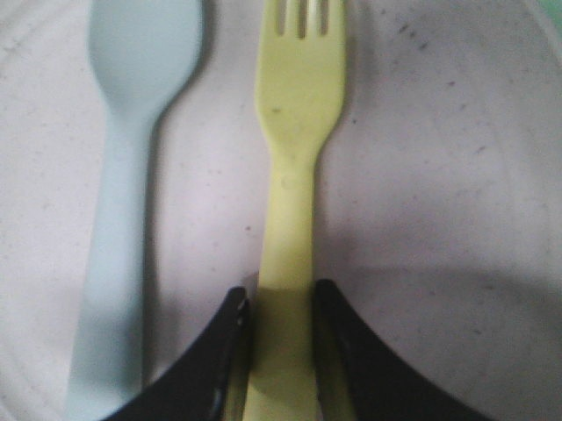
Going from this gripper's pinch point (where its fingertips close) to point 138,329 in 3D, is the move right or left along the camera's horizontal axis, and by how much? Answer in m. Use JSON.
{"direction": "left", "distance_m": 0.044}

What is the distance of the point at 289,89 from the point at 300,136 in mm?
14

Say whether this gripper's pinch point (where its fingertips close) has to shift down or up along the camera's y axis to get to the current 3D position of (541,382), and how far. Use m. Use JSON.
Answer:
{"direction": "down", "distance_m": 0.020}

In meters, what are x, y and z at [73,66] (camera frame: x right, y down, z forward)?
(-0.063, -0.041, 0.133)

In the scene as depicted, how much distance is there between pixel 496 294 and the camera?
0.407 feet

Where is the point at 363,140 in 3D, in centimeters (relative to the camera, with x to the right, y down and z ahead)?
(2.4, -1.7, 12.3)

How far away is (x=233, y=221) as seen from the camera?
0.426 ft

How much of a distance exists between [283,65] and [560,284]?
0.100m

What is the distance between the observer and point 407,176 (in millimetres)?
123

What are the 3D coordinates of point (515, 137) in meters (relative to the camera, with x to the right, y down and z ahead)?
(0.068, -0.018, 0.124)

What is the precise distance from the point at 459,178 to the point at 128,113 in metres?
0.096

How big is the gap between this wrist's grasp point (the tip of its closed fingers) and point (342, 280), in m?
0.020

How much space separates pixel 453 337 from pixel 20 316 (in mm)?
131

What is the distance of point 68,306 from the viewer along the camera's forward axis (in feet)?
0.440

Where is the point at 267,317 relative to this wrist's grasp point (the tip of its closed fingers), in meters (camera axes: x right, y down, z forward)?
(-0.006, -0.003, -0.008)

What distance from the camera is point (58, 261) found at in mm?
134

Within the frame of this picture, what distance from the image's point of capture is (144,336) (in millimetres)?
130

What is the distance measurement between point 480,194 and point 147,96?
3.91 inches

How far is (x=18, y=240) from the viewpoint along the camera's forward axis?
5.32 inches

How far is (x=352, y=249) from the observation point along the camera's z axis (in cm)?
12.5

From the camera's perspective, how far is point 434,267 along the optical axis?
125 millimetres

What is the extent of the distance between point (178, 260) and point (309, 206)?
44 millimetres
